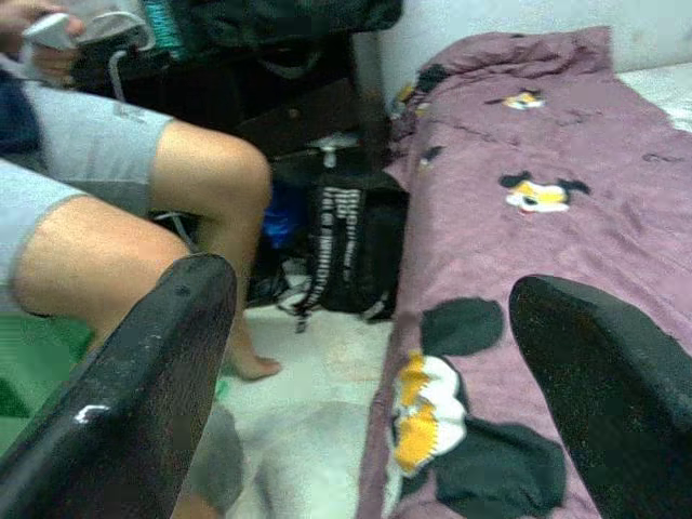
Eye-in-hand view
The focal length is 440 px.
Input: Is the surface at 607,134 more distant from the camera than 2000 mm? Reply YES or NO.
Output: NO
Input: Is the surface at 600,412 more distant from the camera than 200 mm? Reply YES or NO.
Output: NO
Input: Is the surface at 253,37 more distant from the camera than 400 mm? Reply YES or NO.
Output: YES
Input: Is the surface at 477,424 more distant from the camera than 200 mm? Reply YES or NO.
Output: YES
